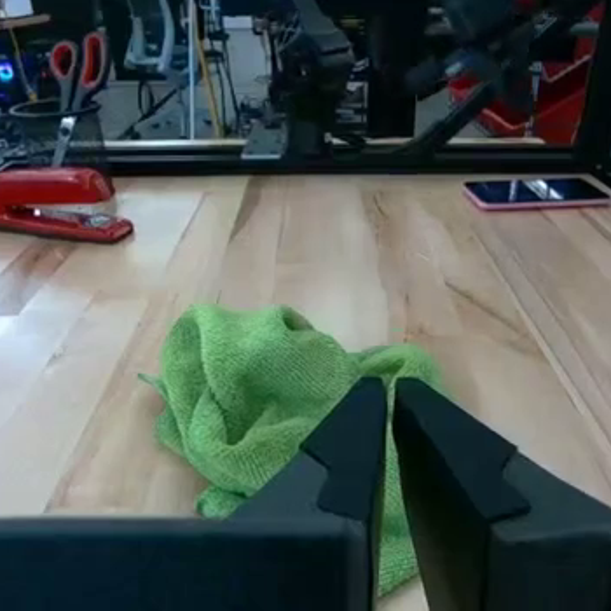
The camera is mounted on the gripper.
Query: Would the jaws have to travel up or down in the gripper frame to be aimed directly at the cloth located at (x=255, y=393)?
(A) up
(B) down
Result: B
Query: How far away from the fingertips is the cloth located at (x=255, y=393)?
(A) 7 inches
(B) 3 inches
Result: A
